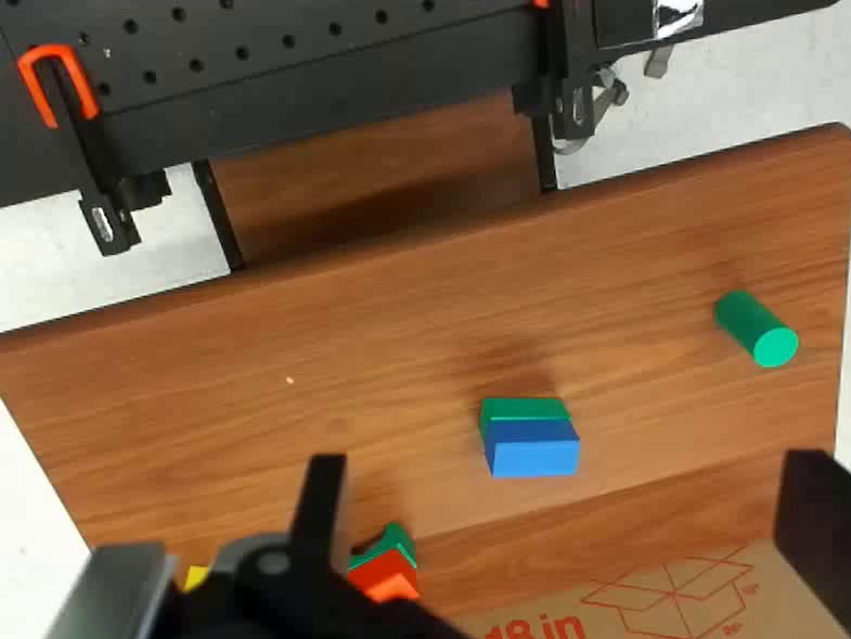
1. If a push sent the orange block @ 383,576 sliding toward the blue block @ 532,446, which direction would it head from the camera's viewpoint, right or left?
right
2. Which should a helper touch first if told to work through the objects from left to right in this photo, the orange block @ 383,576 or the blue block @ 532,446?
the orange block
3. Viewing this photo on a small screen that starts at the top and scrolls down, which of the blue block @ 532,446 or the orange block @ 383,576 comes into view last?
the orange block
